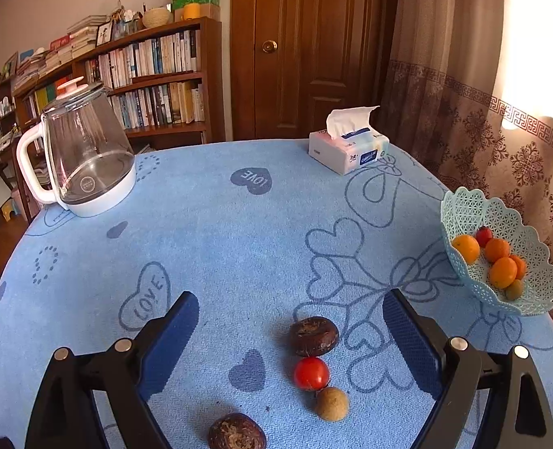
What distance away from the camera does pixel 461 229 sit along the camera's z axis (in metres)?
0.285

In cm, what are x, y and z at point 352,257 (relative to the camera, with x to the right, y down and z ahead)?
(8.4, 3.6, 26.6)

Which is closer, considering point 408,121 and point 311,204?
point 311,204

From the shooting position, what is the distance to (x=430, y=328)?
7.0 centimetres

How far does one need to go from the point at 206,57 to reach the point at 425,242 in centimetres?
110.6

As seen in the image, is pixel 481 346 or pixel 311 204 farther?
pixel 311 204

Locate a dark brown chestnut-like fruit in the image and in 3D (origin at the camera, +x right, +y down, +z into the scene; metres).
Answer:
[313, 336], at (0.028, 0.085, 0.175)

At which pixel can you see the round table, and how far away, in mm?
(220,240), 283 mm

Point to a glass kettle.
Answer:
[87,151]

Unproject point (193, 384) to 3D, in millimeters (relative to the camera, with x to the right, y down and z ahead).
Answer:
(-69, 129, 164)

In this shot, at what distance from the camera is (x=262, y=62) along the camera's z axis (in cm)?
107.9

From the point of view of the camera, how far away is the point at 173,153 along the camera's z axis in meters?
0.448

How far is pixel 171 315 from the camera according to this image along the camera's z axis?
0.283 feet

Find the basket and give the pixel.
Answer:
(536, 293)

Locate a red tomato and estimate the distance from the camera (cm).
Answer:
(311, 373), 15.8 cm

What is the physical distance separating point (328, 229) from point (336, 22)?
47.01 inches

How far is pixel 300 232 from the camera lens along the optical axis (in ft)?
0.964

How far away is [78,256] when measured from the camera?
0.249 metres

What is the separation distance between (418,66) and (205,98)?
90.9cm

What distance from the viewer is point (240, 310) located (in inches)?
8.65

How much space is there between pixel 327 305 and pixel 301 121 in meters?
1.228

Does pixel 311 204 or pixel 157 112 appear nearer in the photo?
pixel 311 204

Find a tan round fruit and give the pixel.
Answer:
[332, 404]
